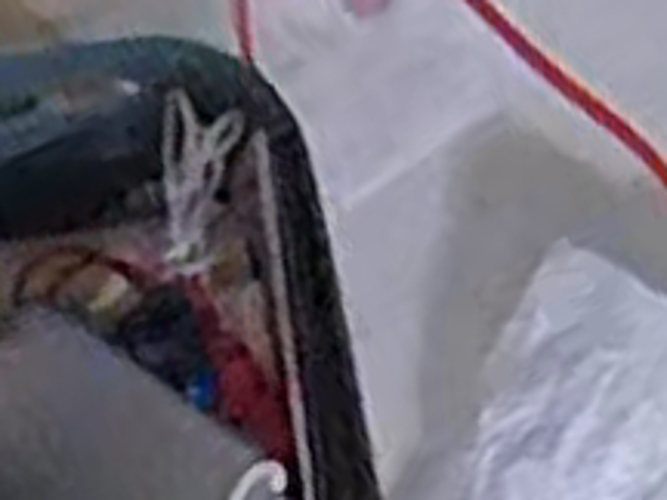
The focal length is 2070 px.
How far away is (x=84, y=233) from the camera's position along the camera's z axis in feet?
2.480

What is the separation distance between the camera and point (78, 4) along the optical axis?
82.6 cm

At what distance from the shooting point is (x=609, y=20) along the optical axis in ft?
2.713

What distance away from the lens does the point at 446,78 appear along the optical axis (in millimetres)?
822

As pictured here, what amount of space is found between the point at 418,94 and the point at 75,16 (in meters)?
0.140

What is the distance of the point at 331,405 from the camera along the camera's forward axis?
65.2 centimetres

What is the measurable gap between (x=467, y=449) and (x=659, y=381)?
7.2 centimetres

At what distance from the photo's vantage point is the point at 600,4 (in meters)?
0.825

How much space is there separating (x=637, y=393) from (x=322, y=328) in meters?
0.143

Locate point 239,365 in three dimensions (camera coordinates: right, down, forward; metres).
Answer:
(-0.032, 0.039, 0.700)

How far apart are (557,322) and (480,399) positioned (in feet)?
0.129

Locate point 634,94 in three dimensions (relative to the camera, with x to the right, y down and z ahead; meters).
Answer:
(0.118, -0.061, 0.826)

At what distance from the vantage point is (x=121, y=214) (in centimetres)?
76.0

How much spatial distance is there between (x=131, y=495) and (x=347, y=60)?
197 millimetres

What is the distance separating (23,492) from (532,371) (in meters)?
0.188

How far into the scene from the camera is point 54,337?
2.347 ft

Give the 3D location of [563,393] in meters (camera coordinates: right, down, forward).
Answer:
(0.082, 0.052, 0.749)

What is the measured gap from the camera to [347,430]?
0.653m
